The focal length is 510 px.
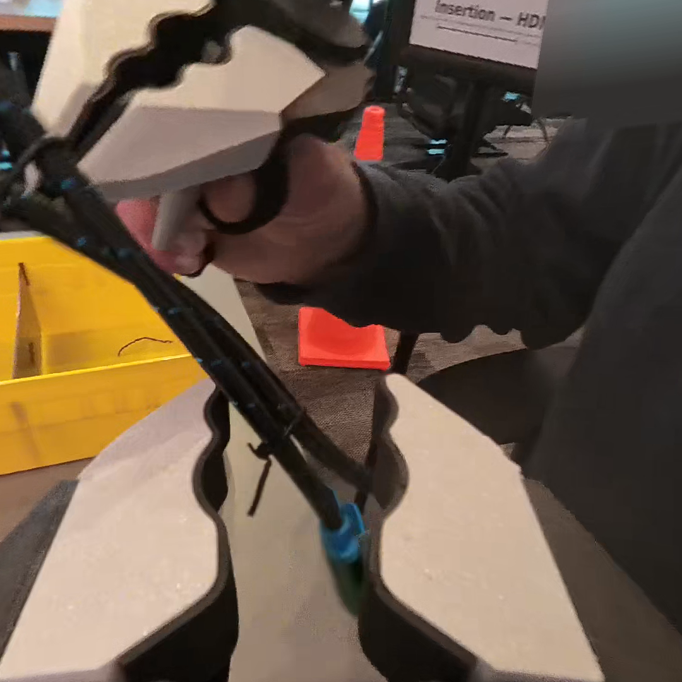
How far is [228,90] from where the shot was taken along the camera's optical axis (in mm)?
137

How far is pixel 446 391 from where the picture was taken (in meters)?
0.43

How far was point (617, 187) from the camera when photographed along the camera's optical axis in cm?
36.2

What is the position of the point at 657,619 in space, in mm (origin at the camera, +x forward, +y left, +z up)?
(66, -42, -38)

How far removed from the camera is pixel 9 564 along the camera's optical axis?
0.07 m

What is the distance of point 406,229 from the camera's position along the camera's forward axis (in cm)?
32.1

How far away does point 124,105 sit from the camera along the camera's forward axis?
0.11m

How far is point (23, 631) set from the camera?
2.25 inches

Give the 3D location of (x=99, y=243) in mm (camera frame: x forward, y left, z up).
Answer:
(100, 47, 18)

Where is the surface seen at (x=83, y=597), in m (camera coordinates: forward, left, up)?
(0.063, 0.036, -0.036)

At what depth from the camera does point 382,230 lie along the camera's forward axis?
0.30 m

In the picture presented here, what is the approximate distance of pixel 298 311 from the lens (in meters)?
1.89
